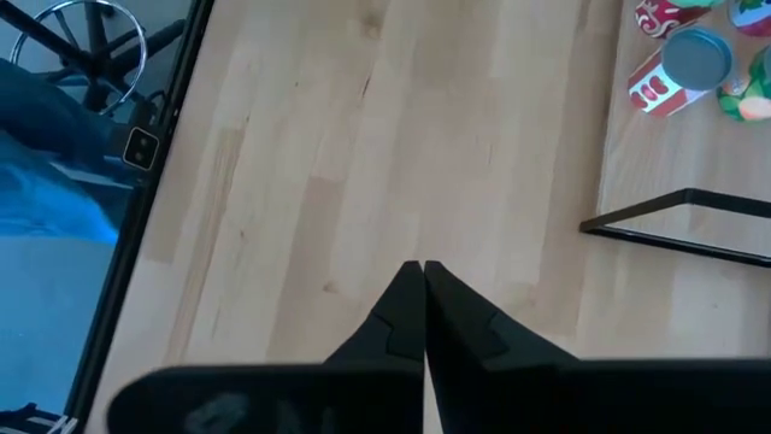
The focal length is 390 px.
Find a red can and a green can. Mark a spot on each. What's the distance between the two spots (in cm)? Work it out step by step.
Red can: at (687, 70), depth ≈ 36.0 cm
Green can: at (745, 91), depth ≈ 37.5 cm
Gap across the image ≈ 6.9 cm
Depth gap = 37.5 - 36.0 = 1.5 cm
Straight-line distance = √(gap across the image² + depth gap²) = √(6.9² + 1.5²) = 7.1 cm
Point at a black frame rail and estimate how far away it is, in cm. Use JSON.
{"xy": [689, 197], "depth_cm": 26.5}
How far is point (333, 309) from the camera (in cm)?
44.8
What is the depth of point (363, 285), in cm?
44.9
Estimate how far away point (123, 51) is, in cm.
133.0
